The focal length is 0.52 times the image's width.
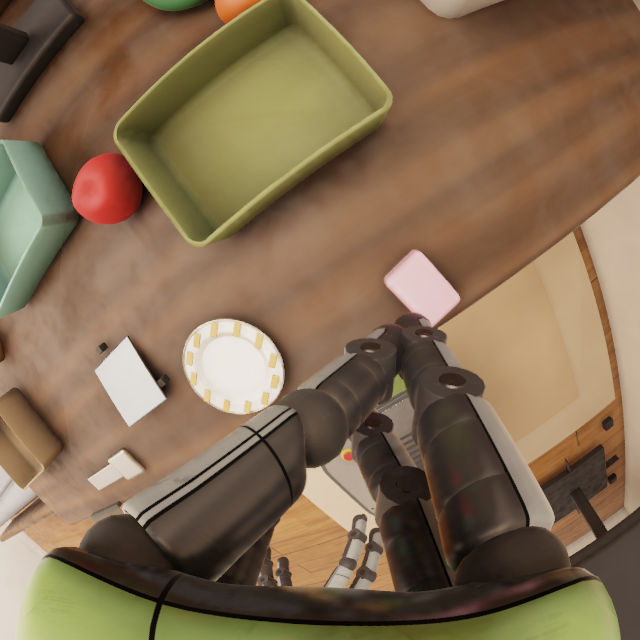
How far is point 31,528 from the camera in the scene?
1885 mm

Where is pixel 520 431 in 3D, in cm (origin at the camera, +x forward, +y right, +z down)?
(111.6, 80.3, 44.7)

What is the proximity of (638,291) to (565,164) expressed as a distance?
3.220 feet

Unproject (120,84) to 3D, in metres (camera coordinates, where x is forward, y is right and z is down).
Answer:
(0.168, -0.145, -0.171)

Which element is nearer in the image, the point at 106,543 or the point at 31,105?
the point at 106,543

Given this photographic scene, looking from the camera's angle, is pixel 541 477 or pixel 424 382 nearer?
pixel 424 382

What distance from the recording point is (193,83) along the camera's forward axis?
0.509ft

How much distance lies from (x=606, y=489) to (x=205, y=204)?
94.28 inches

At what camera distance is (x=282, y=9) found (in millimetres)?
130

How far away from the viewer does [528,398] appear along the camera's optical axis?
1063 millimetres

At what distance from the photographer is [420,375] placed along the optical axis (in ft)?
0.269

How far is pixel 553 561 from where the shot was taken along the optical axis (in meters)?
0.029

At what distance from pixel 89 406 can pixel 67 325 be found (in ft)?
0.277

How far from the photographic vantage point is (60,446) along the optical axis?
280 millimetres

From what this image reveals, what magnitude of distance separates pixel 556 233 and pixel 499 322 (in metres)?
0.885

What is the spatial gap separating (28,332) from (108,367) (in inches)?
4.49

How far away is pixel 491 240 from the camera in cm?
19.7

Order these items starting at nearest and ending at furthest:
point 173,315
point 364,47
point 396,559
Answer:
point 396,559 < point 364,47 < point 173,315

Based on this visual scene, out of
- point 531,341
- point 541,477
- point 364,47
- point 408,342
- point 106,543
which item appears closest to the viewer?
point 106,543

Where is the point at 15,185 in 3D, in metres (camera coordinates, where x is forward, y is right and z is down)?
(0.190, -0.270, -0.119)

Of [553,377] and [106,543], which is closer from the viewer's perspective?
[106,543]

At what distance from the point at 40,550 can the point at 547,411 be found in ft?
14.744

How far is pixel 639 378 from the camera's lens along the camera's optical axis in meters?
0.874
